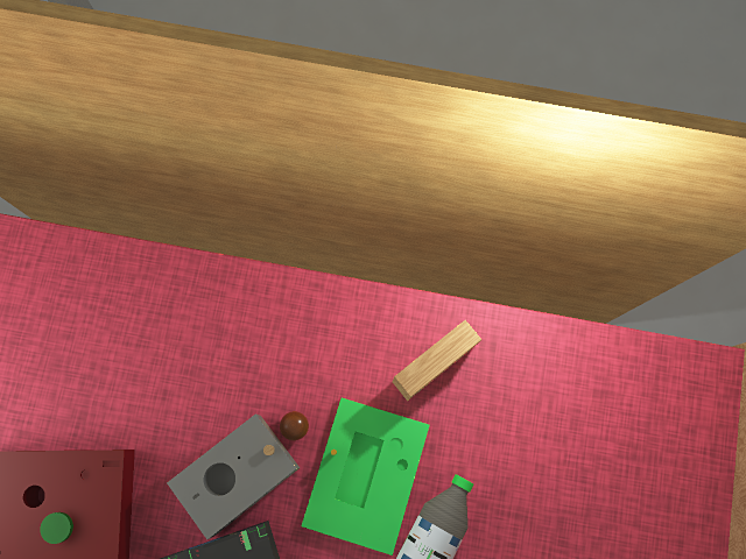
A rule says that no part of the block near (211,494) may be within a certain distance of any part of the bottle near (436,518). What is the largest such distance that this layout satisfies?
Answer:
roughly 18.3 centimetres
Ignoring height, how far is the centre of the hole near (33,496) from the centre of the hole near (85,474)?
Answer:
roughly 7.5 centimetres
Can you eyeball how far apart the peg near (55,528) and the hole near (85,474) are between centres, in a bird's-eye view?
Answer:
roughly 7.8 centimetres
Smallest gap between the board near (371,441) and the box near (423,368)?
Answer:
roughly 2.5 centimetres
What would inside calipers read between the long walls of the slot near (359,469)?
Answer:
roughly 4.5 centimetres
